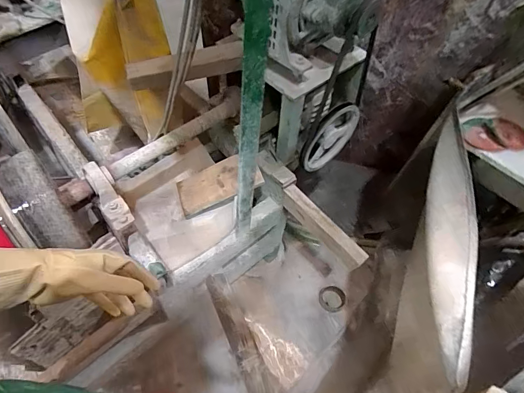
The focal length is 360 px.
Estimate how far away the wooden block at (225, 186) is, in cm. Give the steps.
Edge pixels: (180, 202), (257, 166)
True span ~ 24.2 cm
Span in pixels = sqrt((257 - 180)**2 + (202 - 166)**2) = 85 px
Depth = focal length * true span / span in pixels = 360 * 24.2 / 85 = 102.5 cm
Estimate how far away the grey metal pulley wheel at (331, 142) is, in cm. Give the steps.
Edge pixels: (351, 103), (310, 172)
True span ~ 21.8 cm
Span in pixels = sqrt((351 - 310)**2 + (172 - 103)**2) = 80 px
Depth = focal length * true span / span in pixels = 360 * 21.8 / 80 = 98.1 cm
